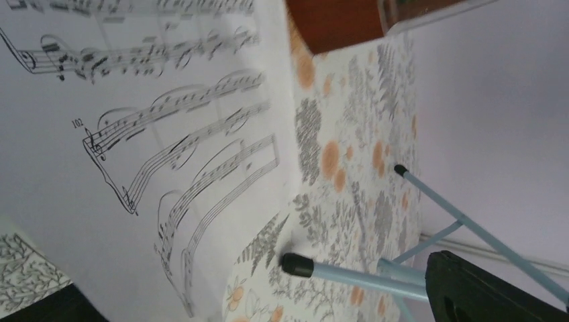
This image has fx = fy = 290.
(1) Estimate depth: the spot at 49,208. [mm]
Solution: 111
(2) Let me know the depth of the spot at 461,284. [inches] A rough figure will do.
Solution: 3
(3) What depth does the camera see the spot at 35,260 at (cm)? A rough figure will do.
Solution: 11
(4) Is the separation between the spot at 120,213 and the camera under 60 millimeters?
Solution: No
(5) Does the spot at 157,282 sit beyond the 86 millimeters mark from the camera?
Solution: Yes
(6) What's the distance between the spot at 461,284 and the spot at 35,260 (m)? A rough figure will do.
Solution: 0.15
